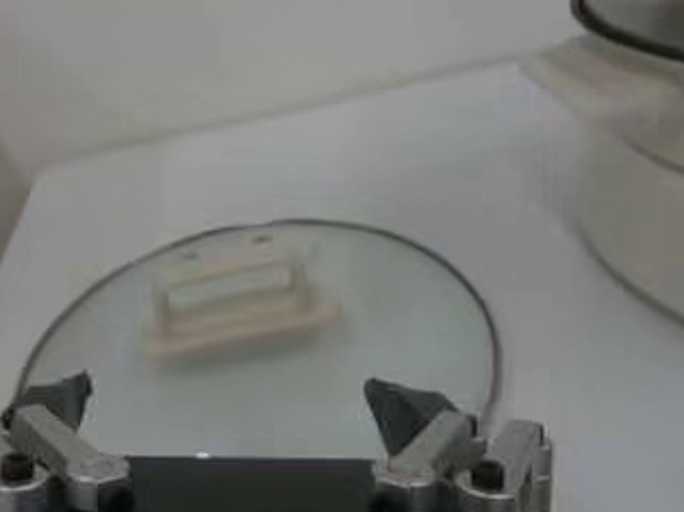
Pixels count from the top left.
Of the surface at 635,278 and the surface at 554,480, the one in front from the camera's view is the surface at 554,480.
distance from the surface at 554,480 to the surface at 613,87 is roughly 0.180 metres
Taking depth into account, the surface at 352,261 and the surface at 305,35 are 0.293 metres apart.
Between the surface at 613,87 and the surface at 124,391, the one lying at greater depth is the surface at 124,391.
Between the surface at 298,7 and the surface at 352,261, the one that comes first in depth is the surface at 352,261.
Looking through the camera, the surface at 305,35 is about 0.685 metres away.
